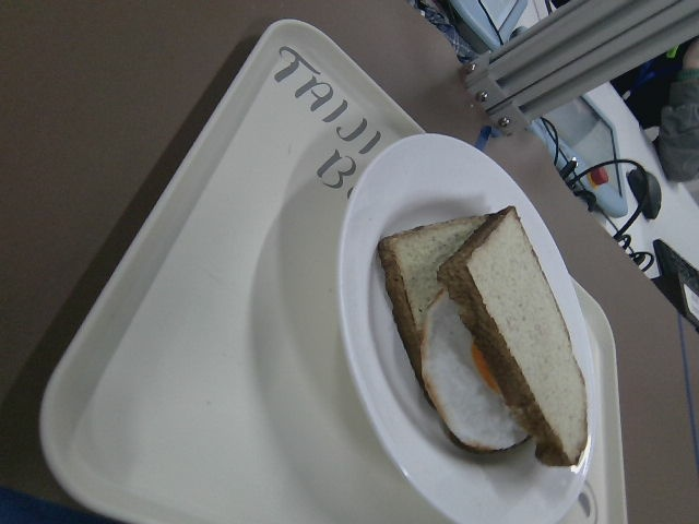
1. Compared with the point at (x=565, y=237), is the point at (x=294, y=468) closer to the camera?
yes
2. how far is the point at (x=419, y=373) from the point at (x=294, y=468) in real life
8.8 centimetres
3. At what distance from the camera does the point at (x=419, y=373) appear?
27.2 centimetres
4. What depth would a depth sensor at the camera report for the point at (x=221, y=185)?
23.4 centimetres
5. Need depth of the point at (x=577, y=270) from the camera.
46.5 centimetres
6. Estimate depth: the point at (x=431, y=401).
27.2 centimetres
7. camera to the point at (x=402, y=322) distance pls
27.6 centimetres
